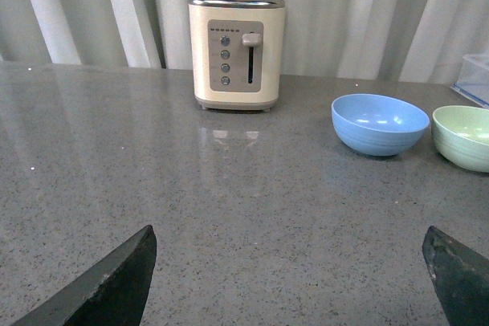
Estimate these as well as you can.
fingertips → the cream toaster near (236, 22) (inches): 17.6
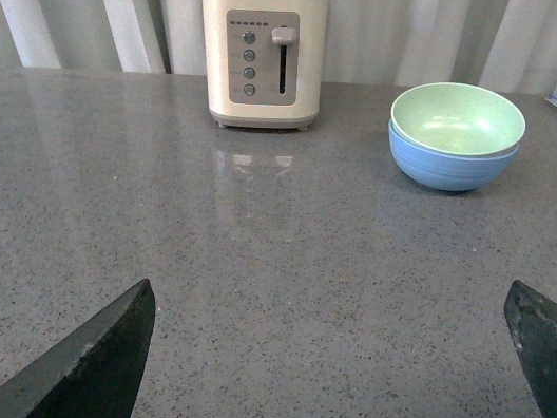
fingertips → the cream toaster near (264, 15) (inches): 17.6
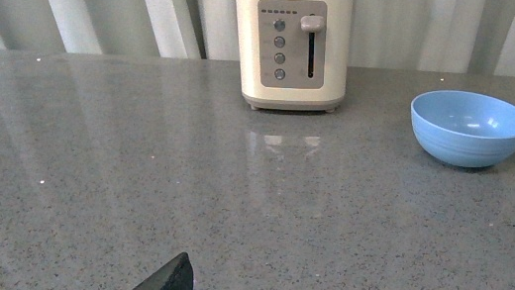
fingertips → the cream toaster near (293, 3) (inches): 17.5
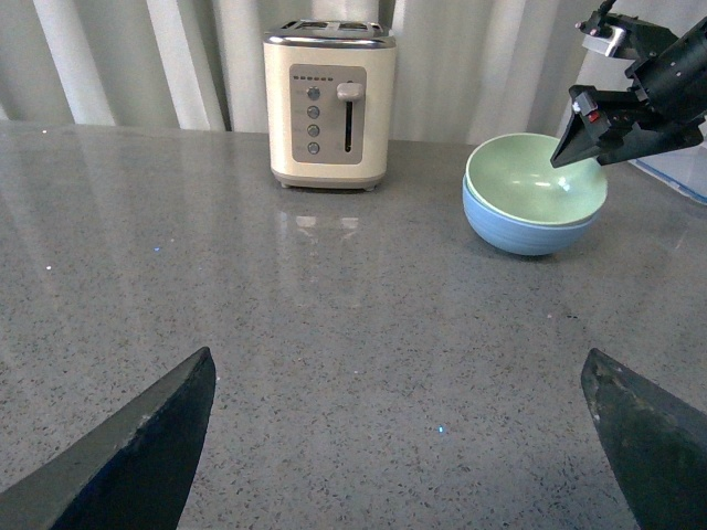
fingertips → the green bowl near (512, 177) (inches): 17.5
